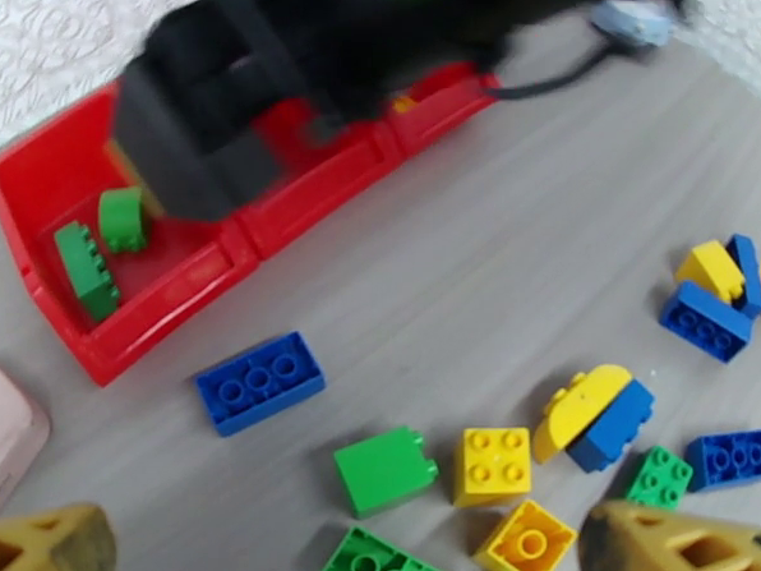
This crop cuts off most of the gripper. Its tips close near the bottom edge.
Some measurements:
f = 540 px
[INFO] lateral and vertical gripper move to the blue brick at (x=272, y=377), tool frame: Left 1.4 in, down 3.6 in
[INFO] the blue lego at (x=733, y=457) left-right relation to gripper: Right
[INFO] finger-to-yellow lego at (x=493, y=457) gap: 6.4 in
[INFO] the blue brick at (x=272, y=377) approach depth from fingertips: 6.9 in
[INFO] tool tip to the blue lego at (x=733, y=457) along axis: 4.0 in
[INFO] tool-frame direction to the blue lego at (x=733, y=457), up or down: Down
